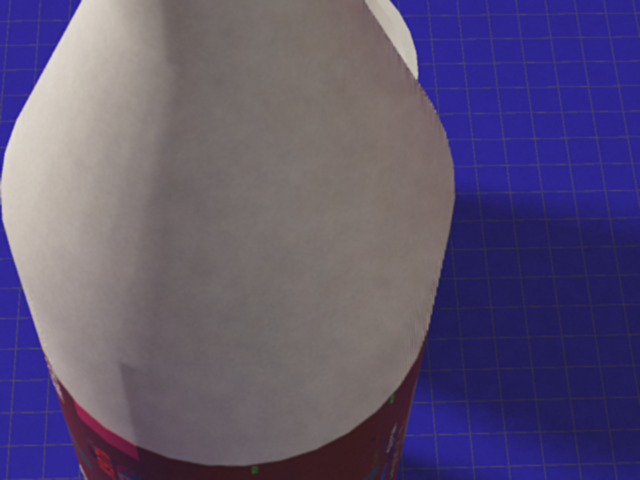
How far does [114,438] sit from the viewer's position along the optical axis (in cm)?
25.9

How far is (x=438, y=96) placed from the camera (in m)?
0.48

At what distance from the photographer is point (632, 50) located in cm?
49.0

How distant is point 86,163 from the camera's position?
20.8 cm

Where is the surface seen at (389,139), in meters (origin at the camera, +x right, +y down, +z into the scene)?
(0.010, -0.015, 0.214)

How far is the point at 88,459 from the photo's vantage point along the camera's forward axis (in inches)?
11.39

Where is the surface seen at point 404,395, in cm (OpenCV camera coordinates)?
(1.6, 3.0, 27.4)

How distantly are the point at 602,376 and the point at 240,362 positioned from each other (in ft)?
0.76

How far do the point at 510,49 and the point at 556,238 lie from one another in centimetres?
7.4

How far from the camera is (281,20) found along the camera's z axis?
0.18 m

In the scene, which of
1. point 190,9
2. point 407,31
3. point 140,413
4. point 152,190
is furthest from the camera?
point 407,31

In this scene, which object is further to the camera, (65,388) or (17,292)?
(17,292)

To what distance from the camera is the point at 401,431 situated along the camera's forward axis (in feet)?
0.97

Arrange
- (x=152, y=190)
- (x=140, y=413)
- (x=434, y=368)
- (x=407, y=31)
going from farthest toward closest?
1. (x=434, y=368)
2. (x=407, y=31)
3. (x=140, y=413)
4. (x=152, y=190)

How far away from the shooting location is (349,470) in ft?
0.91

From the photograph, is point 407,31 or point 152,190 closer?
point 152,190

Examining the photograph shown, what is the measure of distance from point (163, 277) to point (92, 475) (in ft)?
0.33

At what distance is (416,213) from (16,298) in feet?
0.78

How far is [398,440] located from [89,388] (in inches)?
3.12

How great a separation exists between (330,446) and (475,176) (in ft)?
0.71

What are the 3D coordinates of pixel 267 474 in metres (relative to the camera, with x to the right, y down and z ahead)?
(-0.009, 0.042, 0.259)

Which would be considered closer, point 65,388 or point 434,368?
point 65,388

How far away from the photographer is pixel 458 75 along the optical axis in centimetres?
48.3
